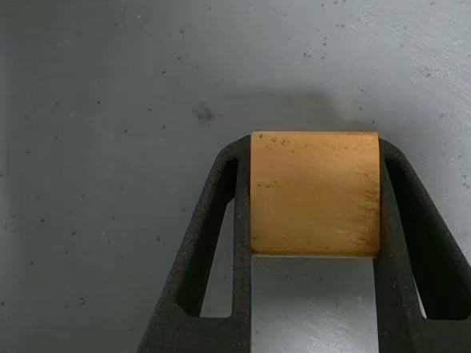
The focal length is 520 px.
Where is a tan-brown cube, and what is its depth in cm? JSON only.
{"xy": [314, 192], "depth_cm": 11.9}
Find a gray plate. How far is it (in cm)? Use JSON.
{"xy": [23, 127], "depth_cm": 13.2}
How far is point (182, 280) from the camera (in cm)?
9.5
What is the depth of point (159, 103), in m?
0.14
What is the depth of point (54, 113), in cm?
13.5
